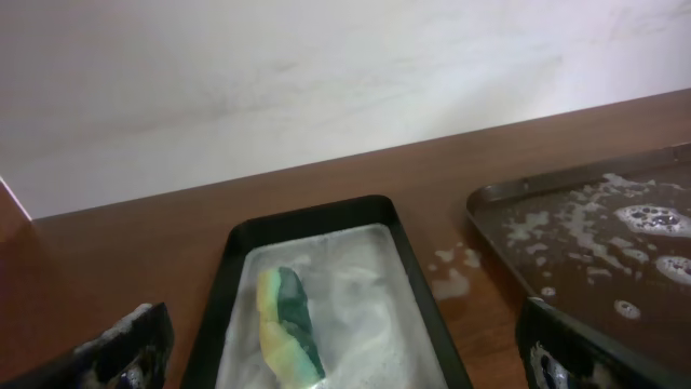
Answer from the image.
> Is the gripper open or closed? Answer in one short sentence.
The gripper is open.
> quick one: wrist camera frame, up or down for the fingers to point at the yellow-green sponge seen at [288, 323]
That's a move down.
> What's the sideways correction so the jaws line up with the small black tray seen at [409, 267]? (Unit: inches)
Maybe 2.4 in to the right.
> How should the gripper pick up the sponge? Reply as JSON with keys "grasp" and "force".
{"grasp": "pinch across its narrow sides", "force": "gentle"}
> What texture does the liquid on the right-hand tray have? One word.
Bubbly
